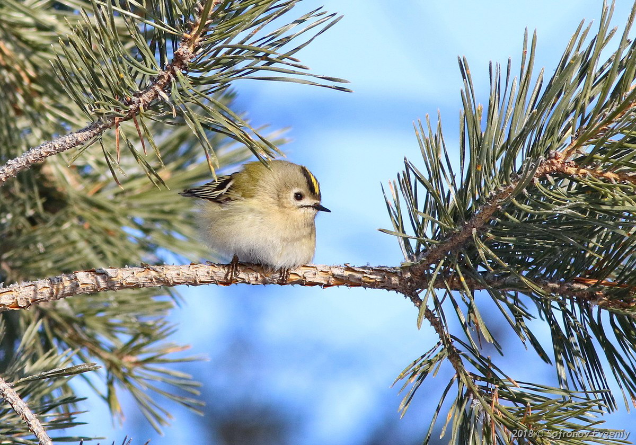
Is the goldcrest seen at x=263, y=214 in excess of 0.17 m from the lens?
yes
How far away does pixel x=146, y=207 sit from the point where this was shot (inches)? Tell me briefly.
Measured from the camera, pixel x=146, y=207 is 14.3 in away.
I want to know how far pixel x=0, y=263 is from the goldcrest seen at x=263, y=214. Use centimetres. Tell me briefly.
A straight line from pixel x=0, y=263 to the goldcrest seen at x=263, y=214 would be 11.9 cm long.
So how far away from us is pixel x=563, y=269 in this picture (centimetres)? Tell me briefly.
Pixel x=563, y=269 is at a depth of 28.6 cm.
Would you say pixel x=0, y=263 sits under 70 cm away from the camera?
yes
